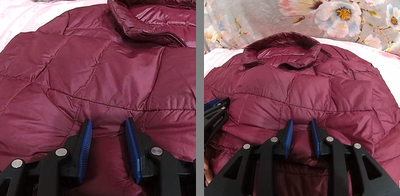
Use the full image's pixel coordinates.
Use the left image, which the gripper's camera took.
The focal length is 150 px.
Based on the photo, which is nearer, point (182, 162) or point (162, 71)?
point (182, 162)

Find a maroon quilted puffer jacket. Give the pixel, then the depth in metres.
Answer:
(132, 75), 0.130 metres

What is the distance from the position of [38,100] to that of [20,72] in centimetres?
5.5

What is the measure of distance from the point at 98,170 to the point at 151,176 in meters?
0.042

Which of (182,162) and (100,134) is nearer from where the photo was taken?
(182,162)

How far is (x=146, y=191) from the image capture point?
0.072 meters

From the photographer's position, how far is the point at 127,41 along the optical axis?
0.570 feet

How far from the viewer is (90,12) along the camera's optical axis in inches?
8.46

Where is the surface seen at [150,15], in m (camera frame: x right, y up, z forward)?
(0.082, 0.132, 0.201)

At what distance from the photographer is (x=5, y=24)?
0.260 metres

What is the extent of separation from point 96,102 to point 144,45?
3.77 inches

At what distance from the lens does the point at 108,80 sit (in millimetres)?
135

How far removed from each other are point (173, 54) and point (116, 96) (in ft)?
0.237

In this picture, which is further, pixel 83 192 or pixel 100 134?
pixel 100 134

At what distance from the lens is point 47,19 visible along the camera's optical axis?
26.8 centimetres

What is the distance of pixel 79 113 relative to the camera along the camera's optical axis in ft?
0.415

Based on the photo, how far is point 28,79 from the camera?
0.497 feet

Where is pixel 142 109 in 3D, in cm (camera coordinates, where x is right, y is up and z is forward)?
(3.6, -0.9, 11.7)
